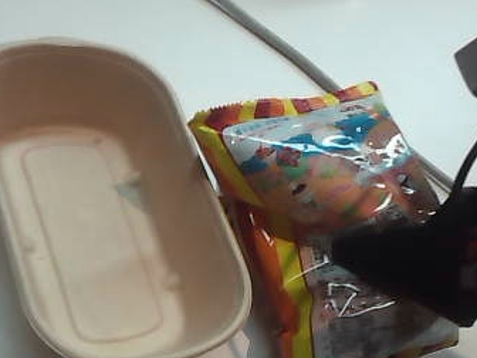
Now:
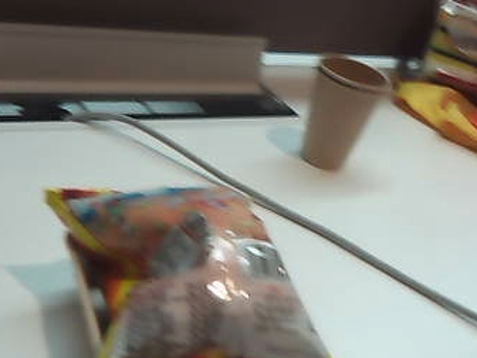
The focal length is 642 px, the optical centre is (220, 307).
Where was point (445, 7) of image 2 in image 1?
out of view
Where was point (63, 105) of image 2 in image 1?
out of view
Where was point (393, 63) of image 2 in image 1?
out of view
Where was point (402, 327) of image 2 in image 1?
hidden
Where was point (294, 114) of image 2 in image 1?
out of view
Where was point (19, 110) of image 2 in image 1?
out of view
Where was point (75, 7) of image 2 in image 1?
out of view
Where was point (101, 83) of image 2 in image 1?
out of view
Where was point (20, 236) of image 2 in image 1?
out of view
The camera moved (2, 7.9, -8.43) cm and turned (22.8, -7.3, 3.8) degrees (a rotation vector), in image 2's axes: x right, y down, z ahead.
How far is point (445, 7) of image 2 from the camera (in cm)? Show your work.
Same point in image 1: out of view, so can't triangulate
Depth by eye ≈ 90.1 cm
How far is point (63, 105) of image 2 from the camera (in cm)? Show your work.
Same point in image 1: out of view, so can't triangulate
Depth by eye ≈ 67.2 cm
